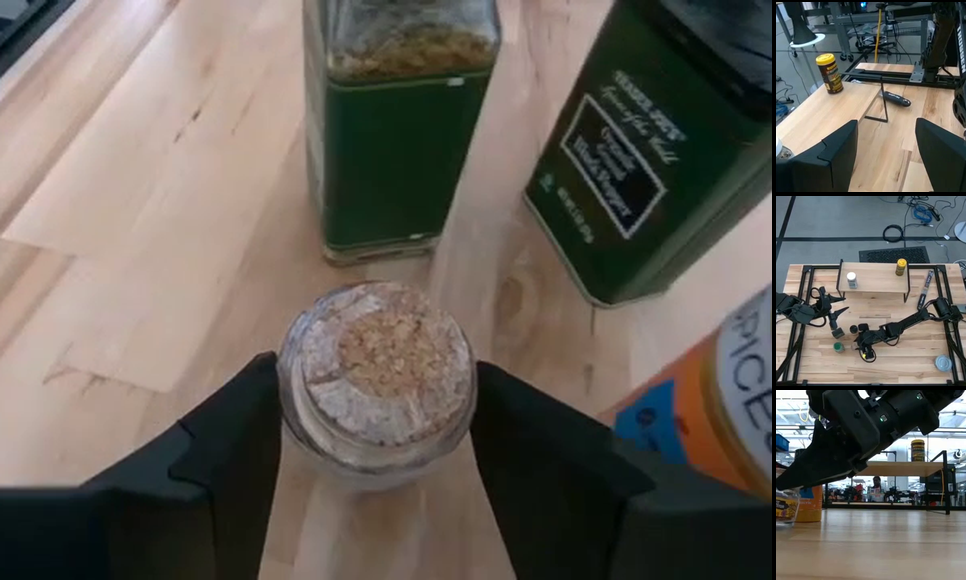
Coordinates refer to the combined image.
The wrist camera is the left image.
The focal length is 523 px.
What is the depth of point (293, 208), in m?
0.198
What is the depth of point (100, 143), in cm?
21.5
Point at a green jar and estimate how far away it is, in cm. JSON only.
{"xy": [399, 119], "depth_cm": 13.1}
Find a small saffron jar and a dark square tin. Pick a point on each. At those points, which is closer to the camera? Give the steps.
Small saffron jar: at (376, 382), depth: about 9.4 cm
Dark square tin: at (674, 145), depth: about 13.3 cm
Comparison: 9.4 < 13.3
Closer: small saffron jar
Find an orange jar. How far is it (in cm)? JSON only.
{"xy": [743, 395], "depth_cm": 7.8}
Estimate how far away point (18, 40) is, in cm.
25.2
